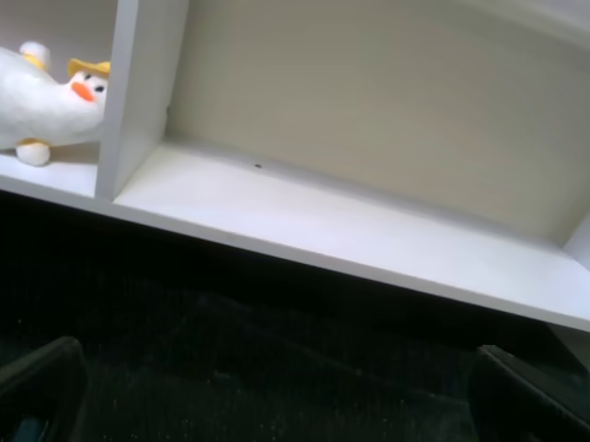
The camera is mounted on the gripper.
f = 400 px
Of point column 589, row 345 and point column 53, row 321, the lower depth value goes to point column 53, row 321.
The camera is separated from point column 427, row 296 by 20 inches.
Comparing how far point column 459, row 87 and point column 361, row 355 are from the camera, the farther is point column 459, row 87.
Going straight from point column 459, row 87 to point column 53, row 321 covers 19 inches.
The distance separating point column 361, row 355 and point column 526, row 186 is roughly 14 inches.
From the viewpoint of this photo, point column 526, row 186 is 22 inches away.
